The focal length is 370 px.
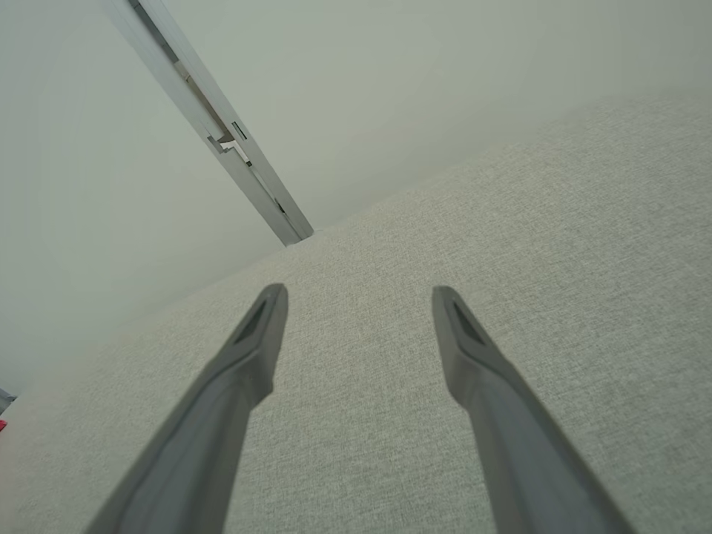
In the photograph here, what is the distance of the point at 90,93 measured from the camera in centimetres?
60.6

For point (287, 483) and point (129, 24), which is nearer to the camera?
point (287, 483)

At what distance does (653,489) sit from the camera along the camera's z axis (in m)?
0.144

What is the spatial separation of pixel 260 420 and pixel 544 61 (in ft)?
2.371

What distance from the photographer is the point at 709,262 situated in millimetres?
197

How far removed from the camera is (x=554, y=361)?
196mm

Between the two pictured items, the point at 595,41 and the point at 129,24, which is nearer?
the point at 129,24

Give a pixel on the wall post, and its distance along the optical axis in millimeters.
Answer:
(222, 133), 667 millimeters

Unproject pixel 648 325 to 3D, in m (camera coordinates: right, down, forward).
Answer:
(0.150, 0.030, 0.188)

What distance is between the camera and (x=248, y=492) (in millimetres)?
220

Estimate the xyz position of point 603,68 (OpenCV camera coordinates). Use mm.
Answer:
(443, -356, 649)

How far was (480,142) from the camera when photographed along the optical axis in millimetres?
707

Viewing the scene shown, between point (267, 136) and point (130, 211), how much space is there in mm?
328

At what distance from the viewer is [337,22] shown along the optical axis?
1.908 ft

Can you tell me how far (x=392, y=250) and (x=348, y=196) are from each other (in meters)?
0.438

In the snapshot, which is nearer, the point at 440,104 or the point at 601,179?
the point at 601,179

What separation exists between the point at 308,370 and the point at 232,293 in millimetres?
206

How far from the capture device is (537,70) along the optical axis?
2.111ft
